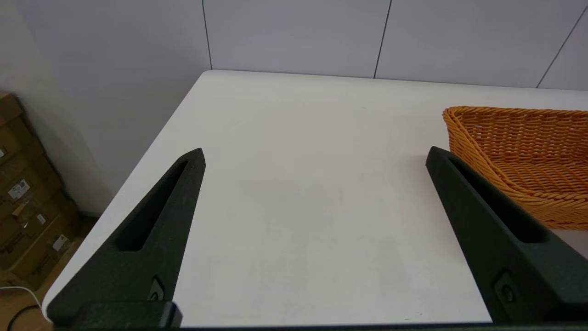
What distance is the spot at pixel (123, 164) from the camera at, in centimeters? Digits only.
93.3

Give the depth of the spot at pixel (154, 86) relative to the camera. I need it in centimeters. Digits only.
74.8

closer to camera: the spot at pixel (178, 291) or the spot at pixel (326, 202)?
spot at pixel (178, 291)

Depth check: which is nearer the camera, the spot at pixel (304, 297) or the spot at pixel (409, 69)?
spot at pixel (304, 297)

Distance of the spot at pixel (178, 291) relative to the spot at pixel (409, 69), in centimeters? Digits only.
66.4

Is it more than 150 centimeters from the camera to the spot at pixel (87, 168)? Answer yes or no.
no

